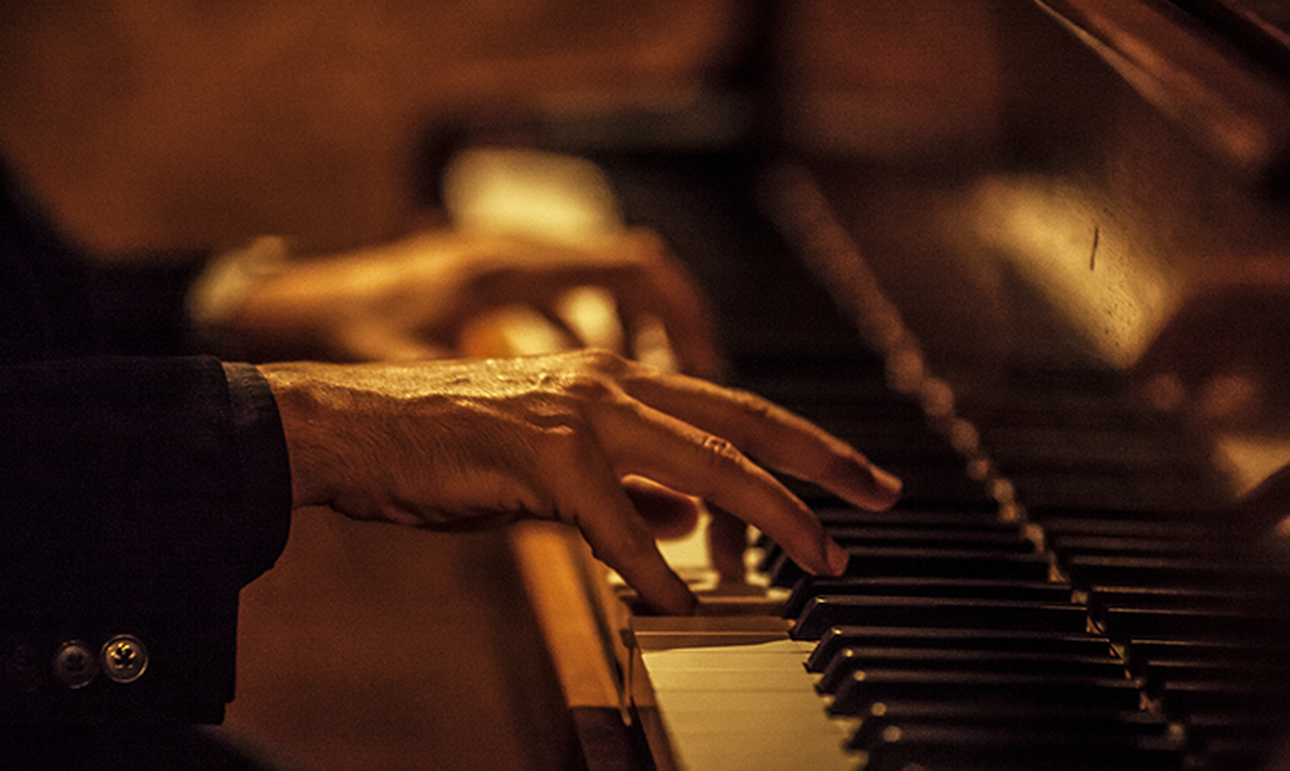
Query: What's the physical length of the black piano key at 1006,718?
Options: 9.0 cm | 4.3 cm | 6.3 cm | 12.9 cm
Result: 9.0 cm
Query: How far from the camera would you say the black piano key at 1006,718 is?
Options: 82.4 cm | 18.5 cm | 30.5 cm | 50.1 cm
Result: 50.1 cm
